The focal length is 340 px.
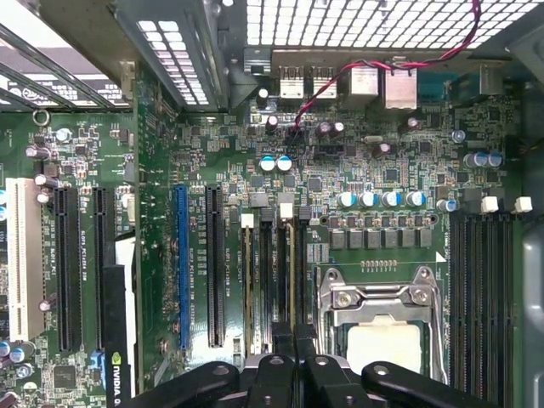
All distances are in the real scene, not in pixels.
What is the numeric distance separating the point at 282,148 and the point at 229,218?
0.168ft

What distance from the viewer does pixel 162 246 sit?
0.494ft

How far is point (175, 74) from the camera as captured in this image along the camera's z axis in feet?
0.445

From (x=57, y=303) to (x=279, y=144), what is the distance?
15.3 cm

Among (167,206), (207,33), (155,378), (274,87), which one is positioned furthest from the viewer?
(274,87)

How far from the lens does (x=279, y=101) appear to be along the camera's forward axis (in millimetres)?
193

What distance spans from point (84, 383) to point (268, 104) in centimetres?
19.2

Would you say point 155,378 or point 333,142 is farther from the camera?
point 333,142

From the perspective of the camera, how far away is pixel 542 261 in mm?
199

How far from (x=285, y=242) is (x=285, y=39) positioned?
0.105 metres

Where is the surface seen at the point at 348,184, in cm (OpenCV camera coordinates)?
(4.6, -1.4, 19.8)

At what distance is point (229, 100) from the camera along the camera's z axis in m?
0.194

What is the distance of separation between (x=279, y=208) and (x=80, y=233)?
0.113 meters

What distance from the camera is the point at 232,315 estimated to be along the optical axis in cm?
19.5

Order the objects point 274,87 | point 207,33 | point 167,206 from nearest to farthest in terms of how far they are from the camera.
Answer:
1. point 207,33
2. point 167,206
3. point 274,87

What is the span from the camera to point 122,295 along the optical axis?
0.123 metres

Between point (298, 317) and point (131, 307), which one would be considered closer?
point (131, 307)

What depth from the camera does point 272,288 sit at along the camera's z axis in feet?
0.636

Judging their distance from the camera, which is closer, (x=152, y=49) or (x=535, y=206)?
(x=152, y=49)

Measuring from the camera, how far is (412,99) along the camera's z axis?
0.557 ft

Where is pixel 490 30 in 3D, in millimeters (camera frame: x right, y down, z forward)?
(95, -77, 144)

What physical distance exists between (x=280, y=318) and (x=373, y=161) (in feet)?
0.348

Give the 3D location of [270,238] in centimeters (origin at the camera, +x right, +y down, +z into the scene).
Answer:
(0.0, 1.7, 19.2)
